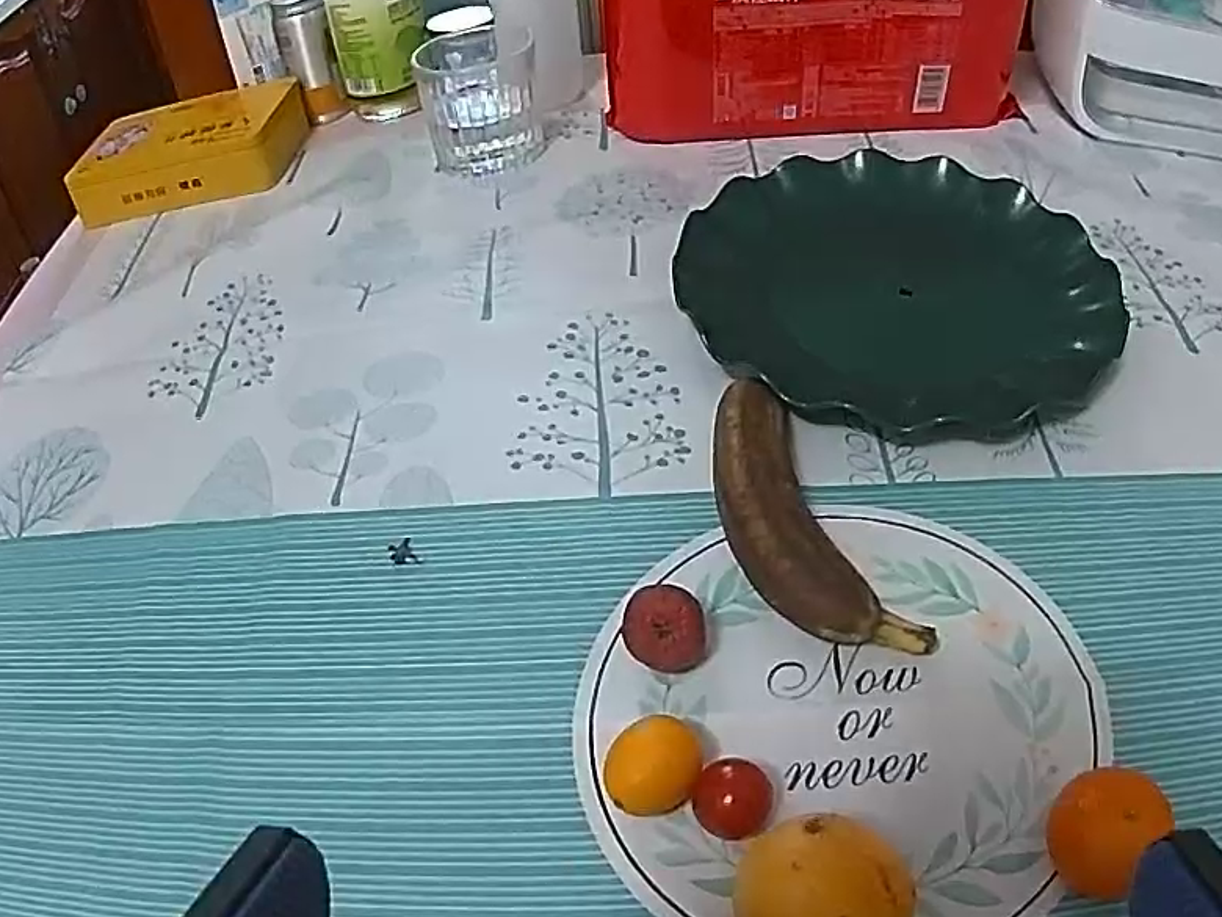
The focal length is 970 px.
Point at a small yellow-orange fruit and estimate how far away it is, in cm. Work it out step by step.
Location: (650, 762)
Opposite edges: (602, 765), (702, 765)
Apparent span = 702 - 602 = 100 px
True span ≈ 3.4 cm
Distance from the camera = focal length × true span / apparent span = 970 × 3.4 / 100 = 33.0 cm
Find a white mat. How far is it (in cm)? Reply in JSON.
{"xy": [976, 696], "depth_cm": 36.0}
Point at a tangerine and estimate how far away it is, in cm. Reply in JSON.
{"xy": [1109, 833], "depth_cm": 29.0}
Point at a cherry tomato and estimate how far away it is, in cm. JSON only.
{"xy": [733, 798], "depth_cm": 31.6}
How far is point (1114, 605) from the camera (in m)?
0.38
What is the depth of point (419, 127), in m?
0.66
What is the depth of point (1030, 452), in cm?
43.7
